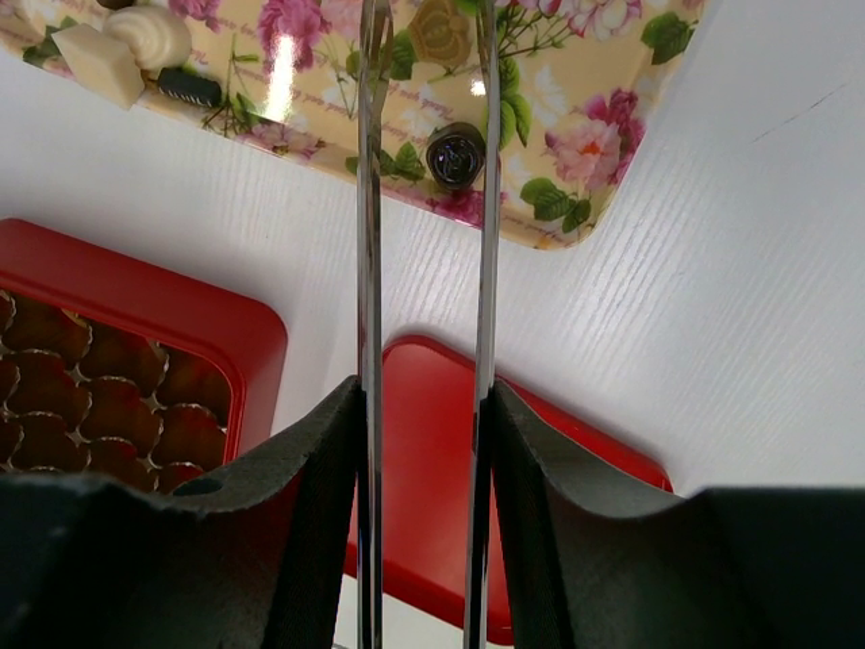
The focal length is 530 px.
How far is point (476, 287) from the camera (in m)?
0.269
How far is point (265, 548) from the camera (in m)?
0.060
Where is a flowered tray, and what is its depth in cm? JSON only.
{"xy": [587, 64], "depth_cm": 21.8}
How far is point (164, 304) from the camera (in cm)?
26.2
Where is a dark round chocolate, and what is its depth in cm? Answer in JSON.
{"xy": [454, 149], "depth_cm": 22.6}
